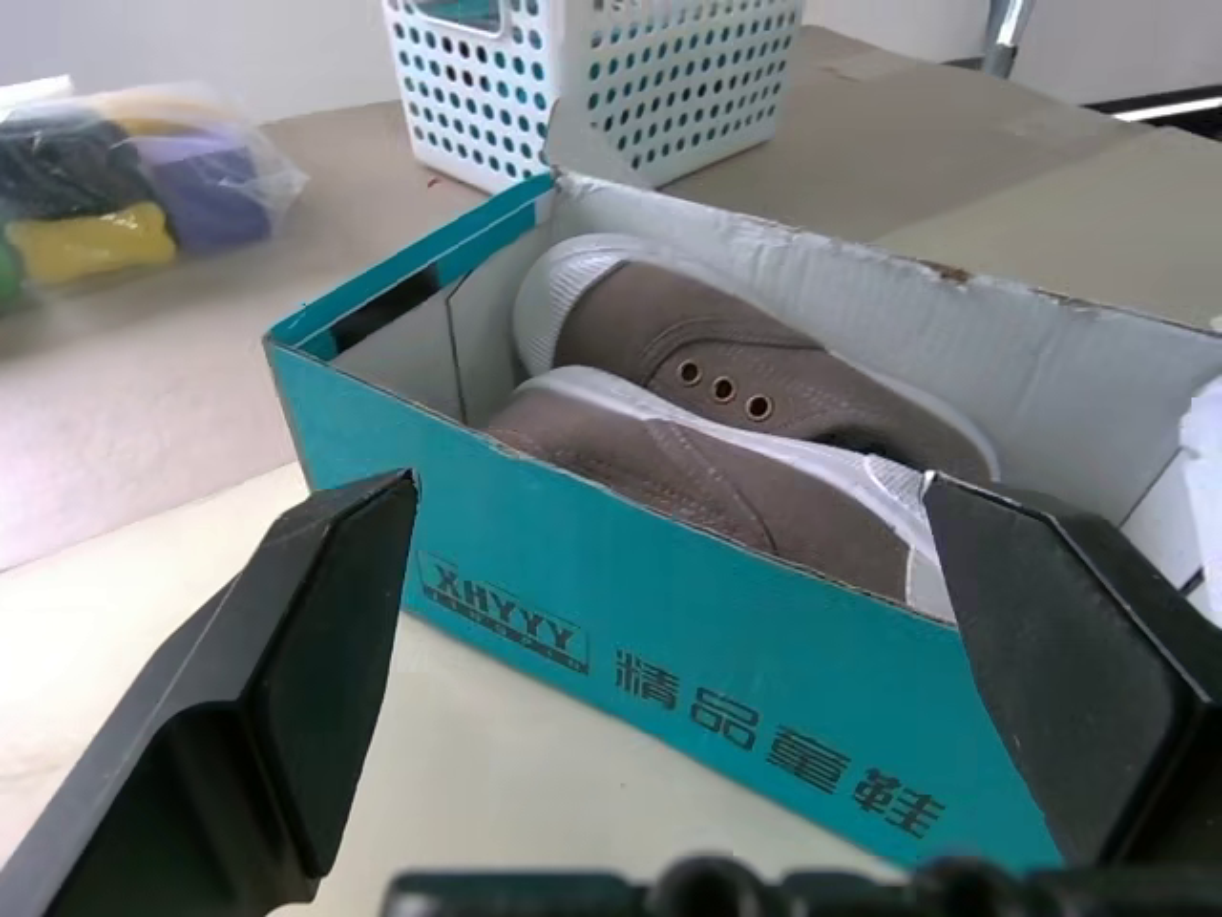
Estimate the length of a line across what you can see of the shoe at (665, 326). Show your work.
Physical size ≈ 13.6 cm
Opposite edges: (520, 289), (931, 396)
Apparent size = √((931 − 520)² + (396 − 289)²) = 425 px
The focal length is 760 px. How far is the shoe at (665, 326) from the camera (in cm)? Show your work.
Distance from the camera = focal length × physical size / apparent size = 760 × 13.6 / 425 = 24.3 cm
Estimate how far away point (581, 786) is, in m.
0.191
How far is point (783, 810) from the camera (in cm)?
18.9
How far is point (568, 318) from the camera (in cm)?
24.2
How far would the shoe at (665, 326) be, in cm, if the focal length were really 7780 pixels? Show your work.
Distance from the camera = focal length × physical size / apparent size = 7780 × 13.6 / 425 = 249.0 cm
